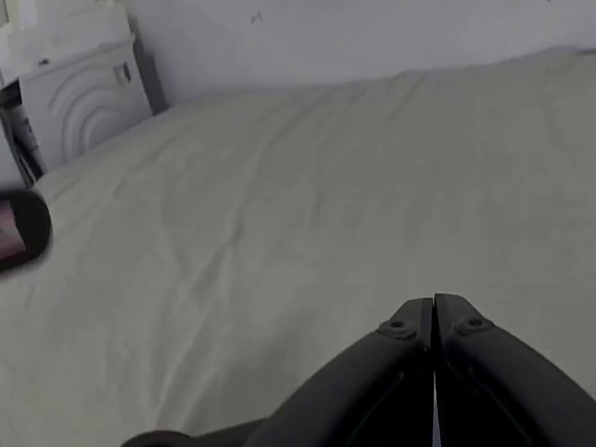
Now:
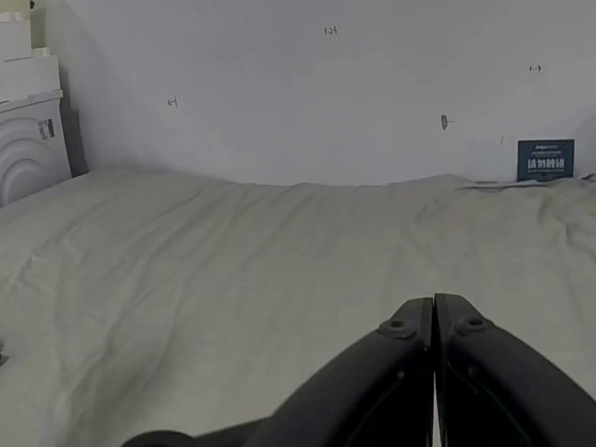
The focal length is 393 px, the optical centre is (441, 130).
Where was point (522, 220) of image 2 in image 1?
out of view
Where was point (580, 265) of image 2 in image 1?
out of view
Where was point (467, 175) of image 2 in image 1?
[576, 47]
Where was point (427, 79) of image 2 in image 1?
out of view
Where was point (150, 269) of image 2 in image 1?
[269, 156]
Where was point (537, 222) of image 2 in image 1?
out of view
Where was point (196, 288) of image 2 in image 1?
[331, 159]
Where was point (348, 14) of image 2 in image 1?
out of view
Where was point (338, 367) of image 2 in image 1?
on the gripper
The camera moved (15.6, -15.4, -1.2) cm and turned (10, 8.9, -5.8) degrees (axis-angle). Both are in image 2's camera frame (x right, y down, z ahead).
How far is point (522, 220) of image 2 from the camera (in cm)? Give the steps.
Same point in image 1: out of view, so can't triangulate
Depth by eye ≈ 85.0 cm
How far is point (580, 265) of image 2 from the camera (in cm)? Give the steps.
Same point in image 1: out of view, so can't triangulate
Depth by eye ≈ 64.3 cm
